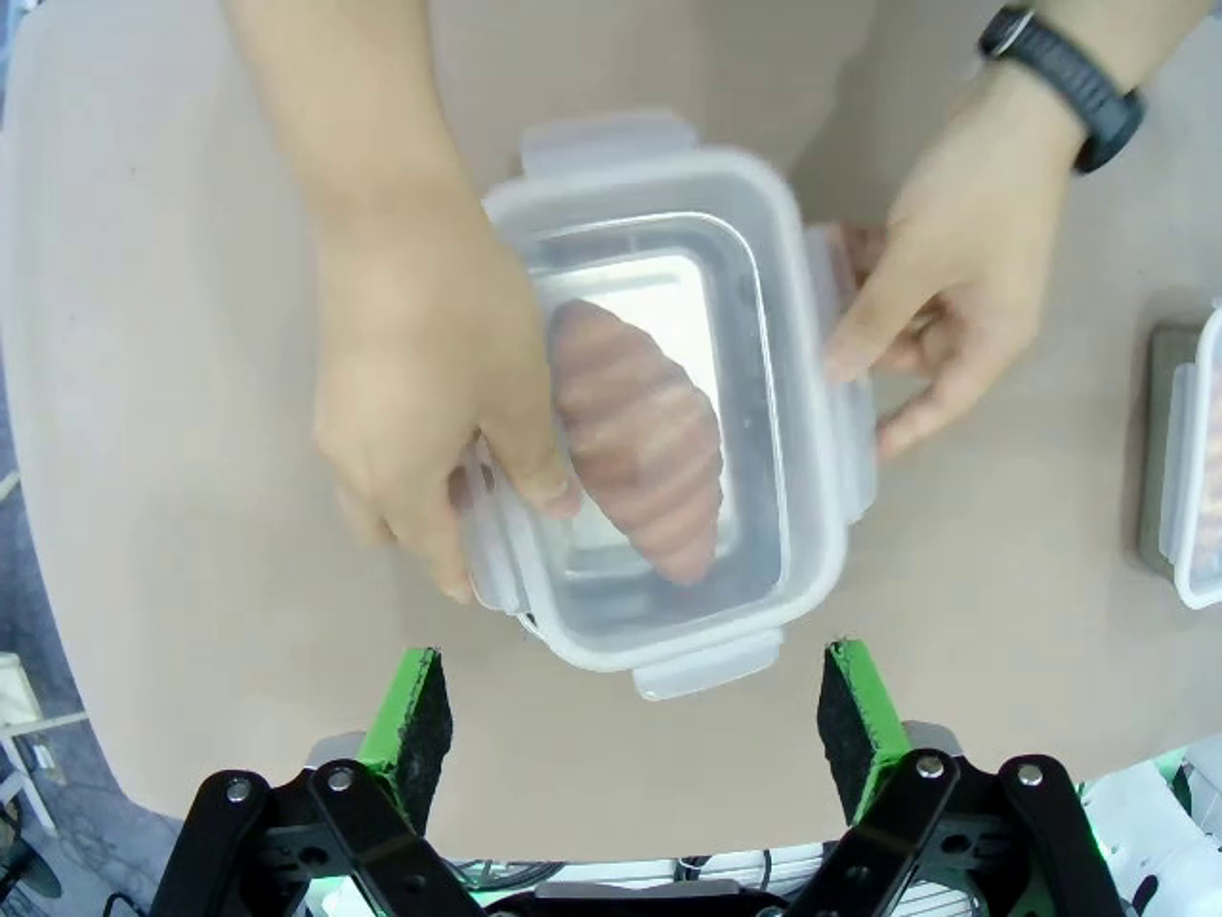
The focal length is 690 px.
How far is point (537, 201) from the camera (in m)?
0.231
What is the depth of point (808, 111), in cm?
30.1
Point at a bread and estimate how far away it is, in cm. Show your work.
Position in the image: (642, 449)
Edges: (574, 459), (715, 418)
Size in pixels = sqrt((715 - 574)^2 + (459 - 418)^2) = 147 px
True size ≈ 6.0 cm
Depth = focal length * true size / size in pixels = 690 * 6.0 / 147 = 28.2 cm
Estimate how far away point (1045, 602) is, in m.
0.372
